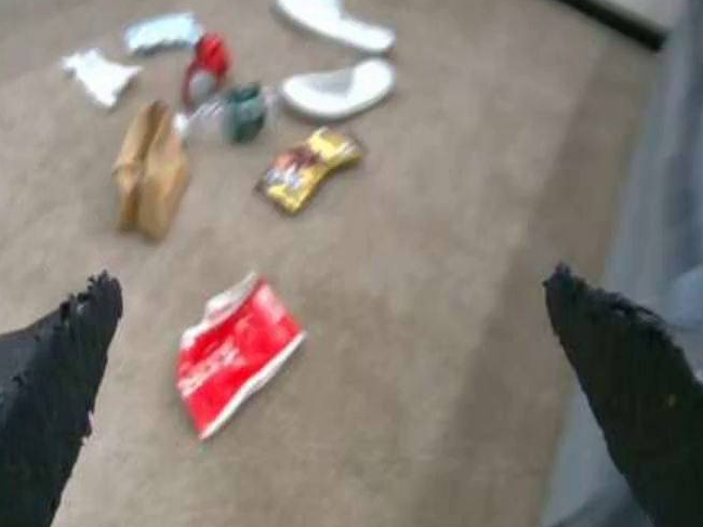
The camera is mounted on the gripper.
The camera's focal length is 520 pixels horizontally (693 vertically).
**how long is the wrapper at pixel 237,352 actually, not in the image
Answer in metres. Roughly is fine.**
approx. 0.16 m

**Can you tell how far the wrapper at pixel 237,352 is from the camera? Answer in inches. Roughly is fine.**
approx. 24 in

